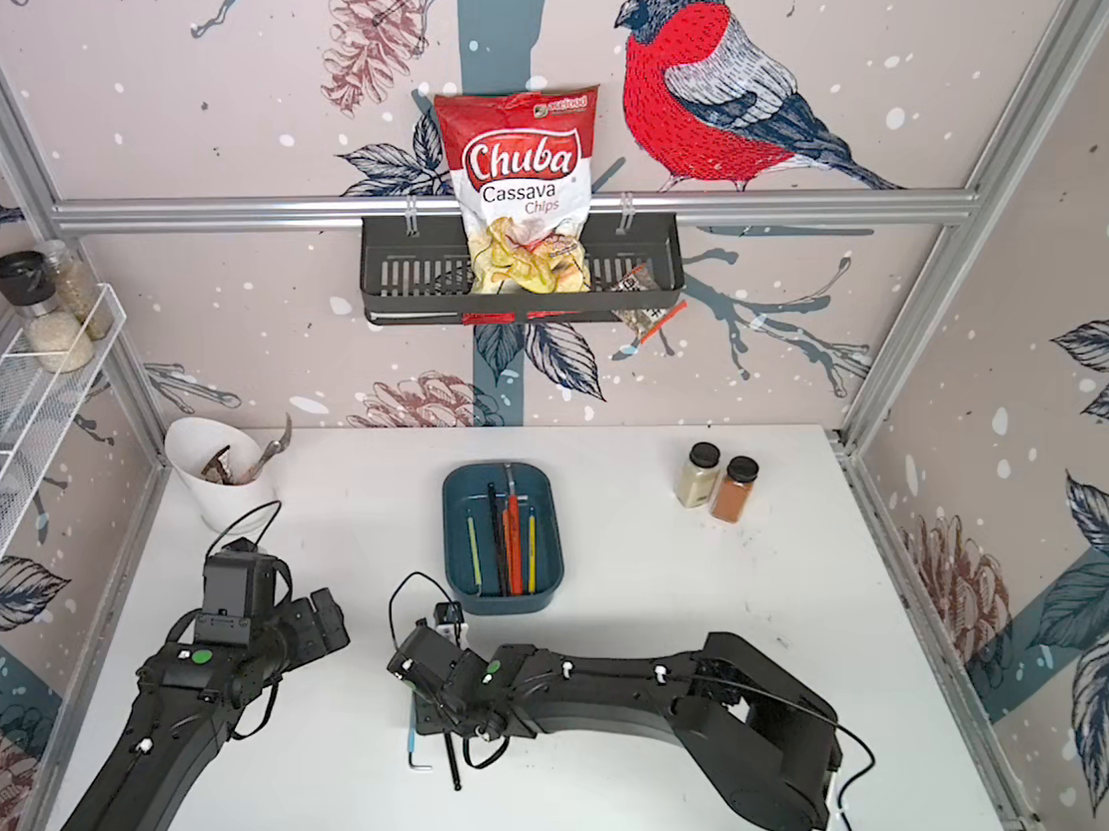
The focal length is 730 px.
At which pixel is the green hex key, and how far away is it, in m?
(475, 541), 1.095 m
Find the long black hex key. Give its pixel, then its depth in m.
(491, 485), 1.130 m
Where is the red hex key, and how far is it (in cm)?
(515, 508), 111.4 cm
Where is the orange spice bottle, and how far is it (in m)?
(731, 503), 1.100 m
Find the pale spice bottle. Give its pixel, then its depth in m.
(697, 478), 1.088 m
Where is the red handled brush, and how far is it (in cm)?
(623, 354), 118.5 cm
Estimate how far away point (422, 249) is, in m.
0.959
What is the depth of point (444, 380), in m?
1.210
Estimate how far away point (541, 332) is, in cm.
114.7
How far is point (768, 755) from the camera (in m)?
0.511
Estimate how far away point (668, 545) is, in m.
1.105
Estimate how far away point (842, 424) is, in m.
1.256
